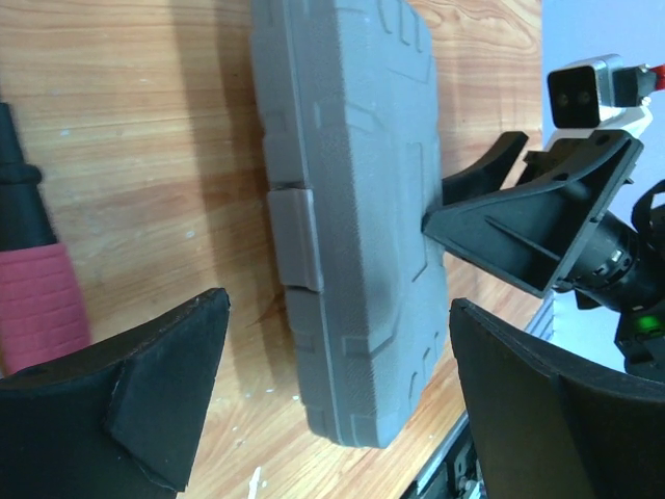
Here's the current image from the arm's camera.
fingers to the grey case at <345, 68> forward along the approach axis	56 millimetres
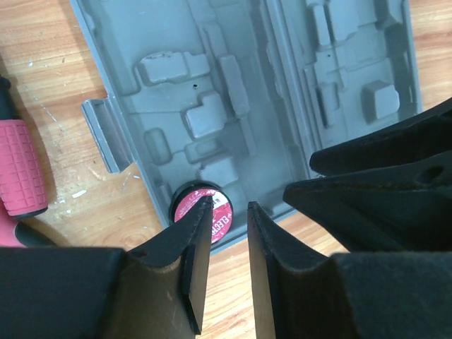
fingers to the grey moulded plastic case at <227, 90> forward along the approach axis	87 millimetres
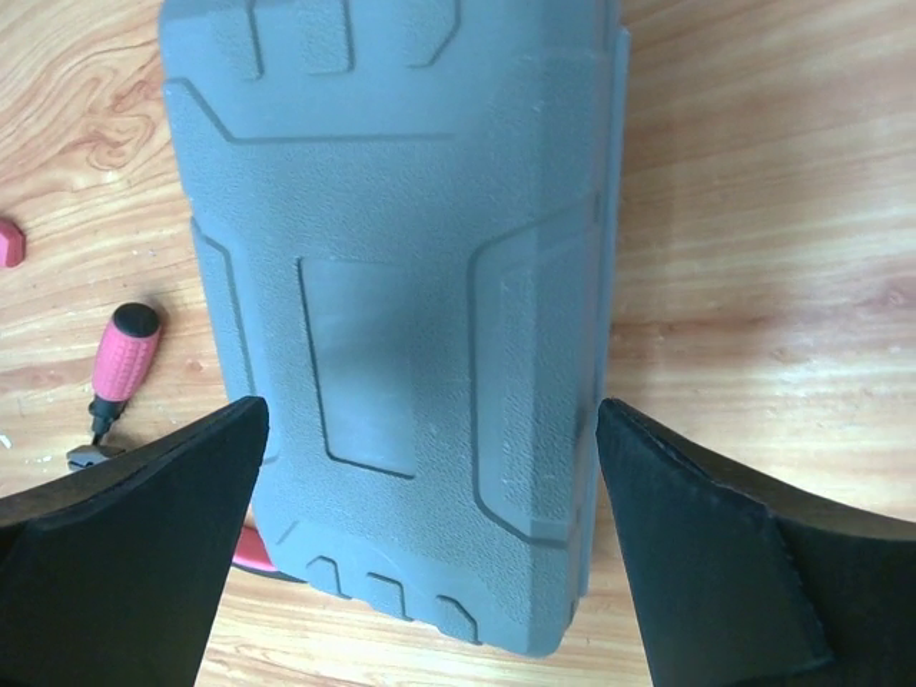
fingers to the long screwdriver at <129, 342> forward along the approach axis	71 millimetres
